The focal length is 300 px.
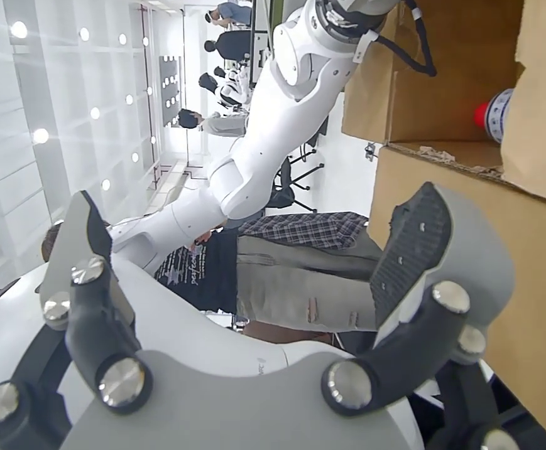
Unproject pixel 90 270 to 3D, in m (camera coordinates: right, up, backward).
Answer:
(-0.052, -0.013, -0.083)

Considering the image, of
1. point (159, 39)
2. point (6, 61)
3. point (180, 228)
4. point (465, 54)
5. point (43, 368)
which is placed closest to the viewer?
point (43, 368)

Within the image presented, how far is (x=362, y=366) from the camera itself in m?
0.07

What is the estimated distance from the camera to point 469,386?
7.6cm

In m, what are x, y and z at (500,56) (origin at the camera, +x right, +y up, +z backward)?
(0.281, 0.204, -0.347)

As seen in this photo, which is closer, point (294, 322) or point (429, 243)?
point (429, 243)

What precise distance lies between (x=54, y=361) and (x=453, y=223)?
108 mm

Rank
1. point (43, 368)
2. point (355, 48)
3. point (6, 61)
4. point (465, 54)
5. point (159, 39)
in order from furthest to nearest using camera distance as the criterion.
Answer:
point (159, 39) > point (6, 61) > point (465, 54) > point (355, 48) > point (43, 368)

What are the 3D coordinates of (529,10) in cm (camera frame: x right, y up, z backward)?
(15.2, 12.3, -15.9)

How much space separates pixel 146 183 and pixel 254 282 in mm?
6854

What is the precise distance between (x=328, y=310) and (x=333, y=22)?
78.1 cm

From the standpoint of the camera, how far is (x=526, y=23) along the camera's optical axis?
163mm

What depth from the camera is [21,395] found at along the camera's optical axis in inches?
2.62

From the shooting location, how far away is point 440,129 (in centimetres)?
37.8

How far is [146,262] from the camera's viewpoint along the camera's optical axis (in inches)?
22.37

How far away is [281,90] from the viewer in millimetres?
371

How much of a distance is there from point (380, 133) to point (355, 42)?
0.433 ft

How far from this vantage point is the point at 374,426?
6.1 cm

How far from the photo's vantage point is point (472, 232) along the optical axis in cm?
7.8

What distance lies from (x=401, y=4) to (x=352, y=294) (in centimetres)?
74.8

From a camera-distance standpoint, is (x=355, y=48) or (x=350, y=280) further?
(x=350, y=280)

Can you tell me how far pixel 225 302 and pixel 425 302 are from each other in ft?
2.83

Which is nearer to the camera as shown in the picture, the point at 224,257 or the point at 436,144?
the point at 436,144
